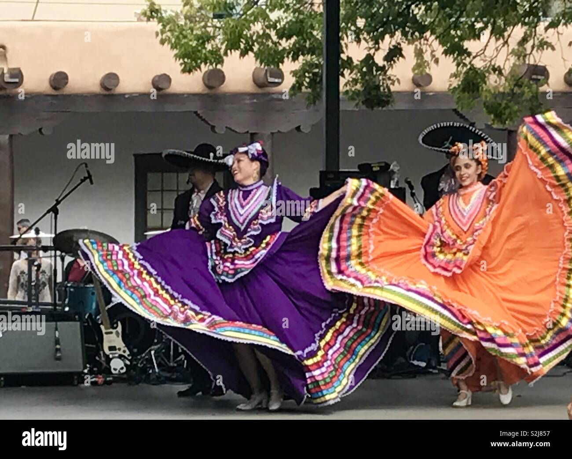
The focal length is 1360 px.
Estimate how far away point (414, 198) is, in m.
9.867
